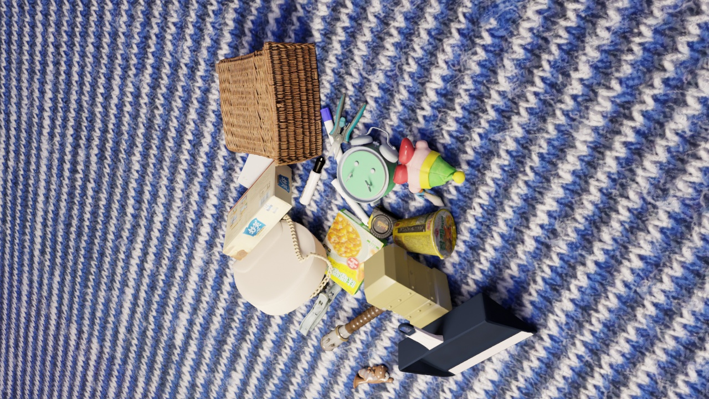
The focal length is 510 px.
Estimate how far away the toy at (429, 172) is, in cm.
101.7
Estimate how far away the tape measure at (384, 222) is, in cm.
112.2
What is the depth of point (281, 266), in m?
1.128
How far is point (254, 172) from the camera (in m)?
1.240
